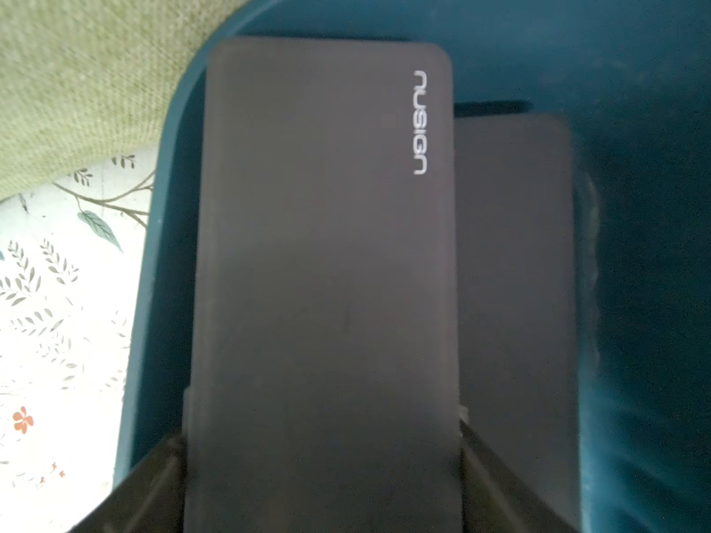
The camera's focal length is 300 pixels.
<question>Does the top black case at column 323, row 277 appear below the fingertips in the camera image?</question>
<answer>no</answer>
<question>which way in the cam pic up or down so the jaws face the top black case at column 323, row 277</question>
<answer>up</answer>
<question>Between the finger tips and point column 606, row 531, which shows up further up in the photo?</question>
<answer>the finger tips</answer>
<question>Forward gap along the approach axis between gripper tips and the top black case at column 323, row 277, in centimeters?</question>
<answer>0.7 centimetres</answer>
